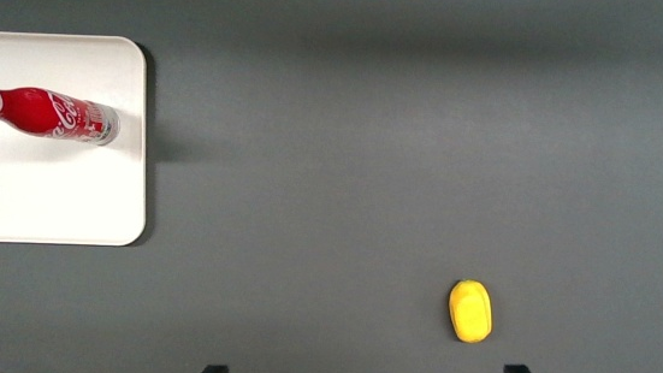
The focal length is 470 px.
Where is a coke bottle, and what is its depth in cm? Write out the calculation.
Location: (59, 117)
Edge pixels: (55, 137), (61, 94)
Apparent size = sqrt((61 - 55)**2 + (137 - 94)**2) = 43 px
Physical size ~ 4.7 cm
Distance = focal length * physical size / apparent size = 470 * 4.7 / 43 = 51.4 cm
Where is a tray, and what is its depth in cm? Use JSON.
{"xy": [72, 191], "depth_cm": 60.0}
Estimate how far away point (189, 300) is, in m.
0.611
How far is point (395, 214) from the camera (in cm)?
60.8
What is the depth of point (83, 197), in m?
0.600
